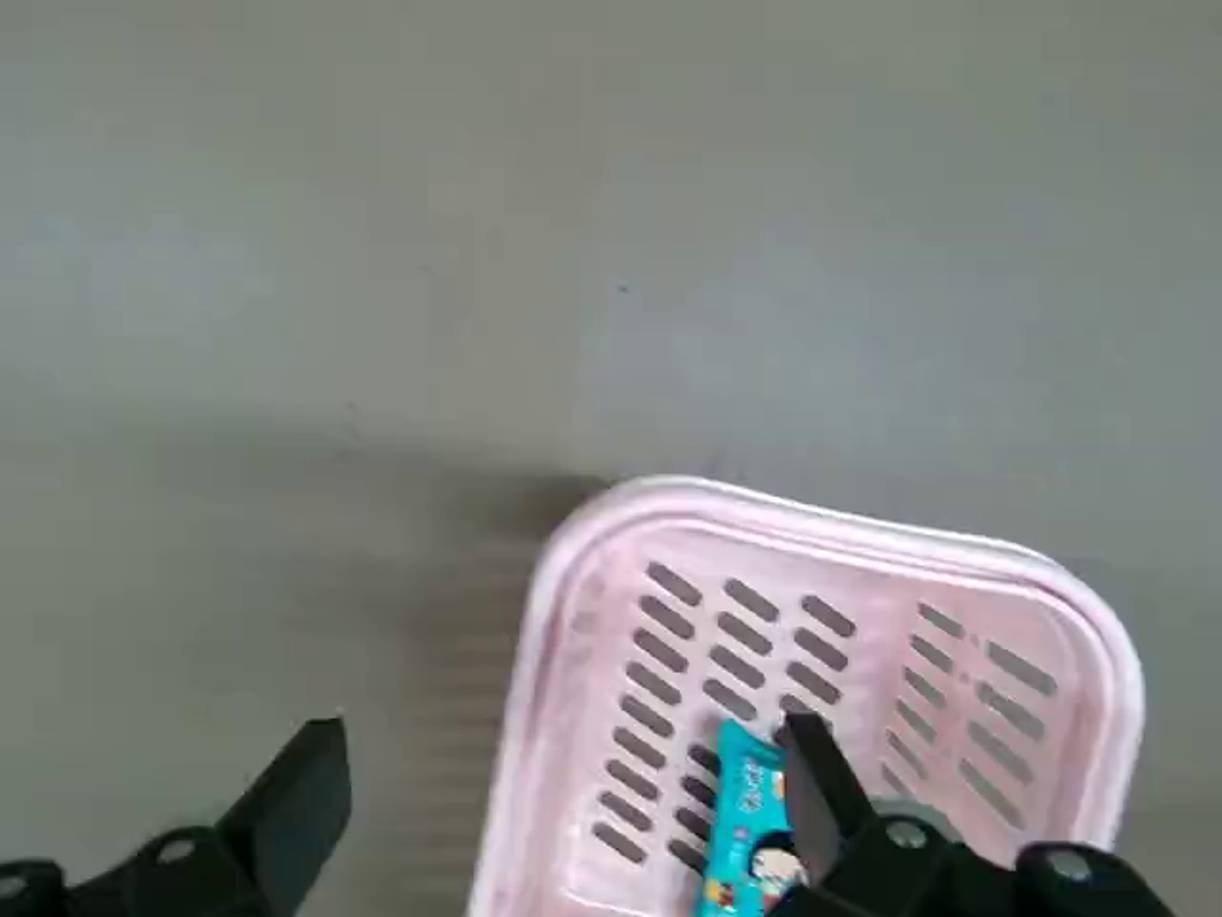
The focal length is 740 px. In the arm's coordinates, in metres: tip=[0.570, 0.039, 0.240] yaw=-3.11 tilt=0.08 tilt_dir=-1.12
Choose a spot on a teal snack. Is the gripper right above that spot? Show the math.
Teal snack: pixel (749, 831)
Going straight down, the gripper lands at: (613, 545)
Offset right in the picture: about 0.068 m
Offset up in the picture: about -0.136 m
Picture right, in the arm's axes = (cos(yaw), sin(yaw)) = (cos(-3.11), sin(-3.11)) = (-1.000, -0.032)
Picture up, in the arm's axes = (-sin(yaw), cos(yaw)) = (0.032, -1.000)
Move = offset right * picture right + offset up * picture up = 0.068 * (-1.000, -0.032) + (-0.136) * (0.032, -1.000) = (-0.072, 0.134) m
Target = tip + move = (0.570, 0.039) + (-0.072, 0.134) = (0.498, 0.173) m
Distance to move = sqrt((-0.072)^2 + 0.134^2) = 0.152 m
Lined up (within 0.02 m)? 0.152 >= 0.02, so no
